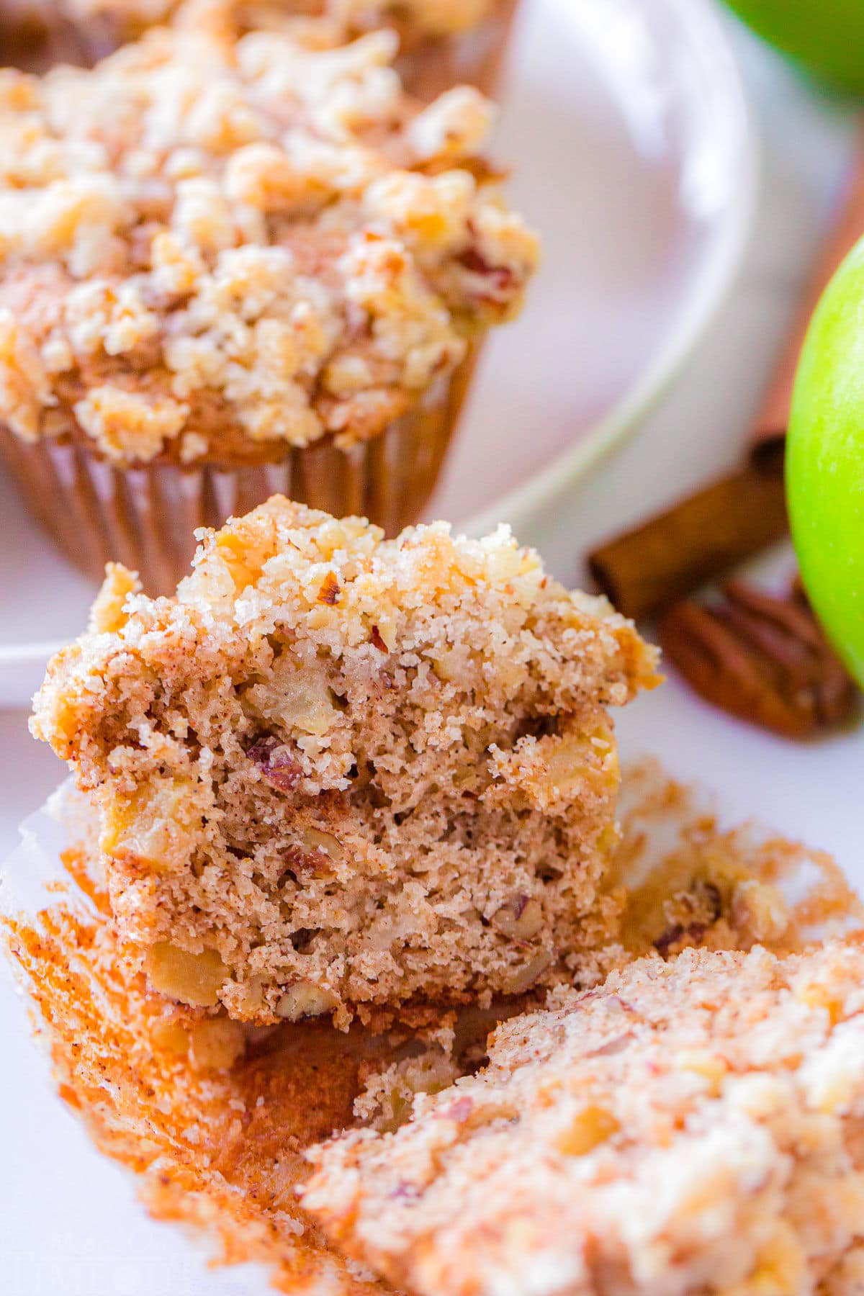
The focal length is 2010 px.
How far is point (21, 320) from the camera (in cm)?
25.1
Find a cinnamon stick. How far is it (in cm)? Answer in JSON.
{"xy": [695, 539], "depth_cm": 29.2}
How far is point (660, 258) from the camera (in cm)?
32.1
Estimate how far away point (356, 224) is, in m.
0.260
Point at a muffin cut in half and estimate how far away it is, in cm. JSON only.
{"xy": [348, 767], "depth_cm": 21.4}
